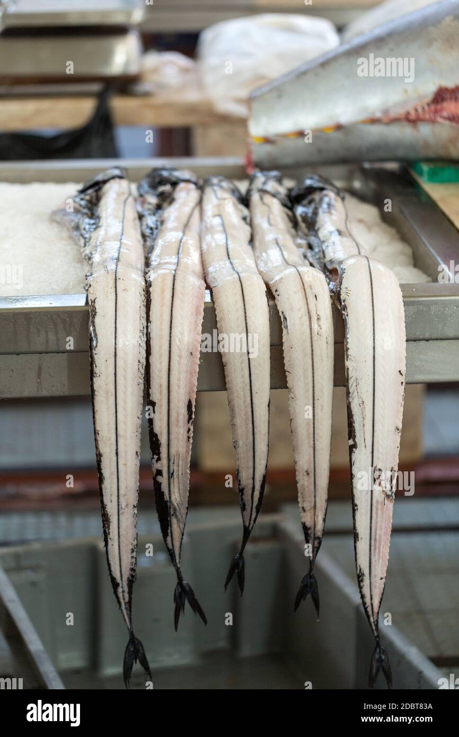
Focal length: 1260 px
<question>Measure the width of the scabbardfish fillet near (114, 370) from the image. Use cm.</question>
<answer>9 cm</answer>
